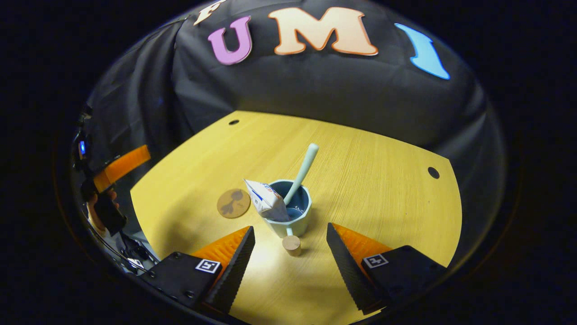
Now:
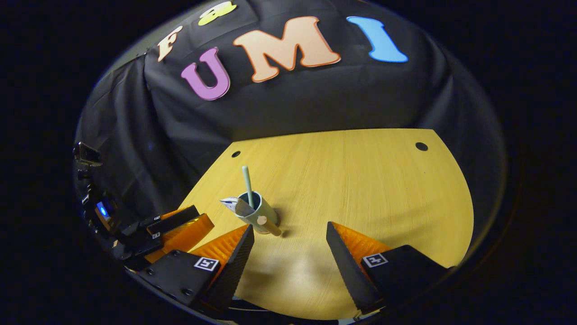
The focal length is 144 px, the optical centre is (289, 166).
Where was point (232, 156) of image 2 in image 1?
[229, 124]
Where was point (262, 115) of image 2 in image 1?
[274, 89]
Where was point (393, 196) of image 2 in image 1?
[391, 216]
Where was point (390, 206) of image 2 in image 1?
[384, 228]
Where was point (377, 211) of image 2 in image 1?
[367, 229]
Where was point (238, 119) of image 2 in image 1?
[247, 89]
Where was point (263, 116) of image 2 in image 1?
[274, 91]
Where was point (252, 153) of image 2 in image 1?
[249, 125]
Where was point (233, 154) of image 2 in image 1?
[231, 122]
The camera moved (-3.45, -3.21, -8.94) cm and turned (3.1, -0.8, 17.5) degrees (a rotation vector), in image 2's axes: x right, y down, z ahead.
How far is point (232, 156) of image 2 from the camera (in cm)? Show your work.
In image 1: (229, 124)
Lens distortion: too large to triangulate
Depth by eye ≈ 78.2 cm
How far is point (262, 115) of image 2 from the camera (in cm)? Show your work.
In image 1: (274, 89)
Lens distortion: too large to triangulate
Depth by eye ≈ 67.4 cm
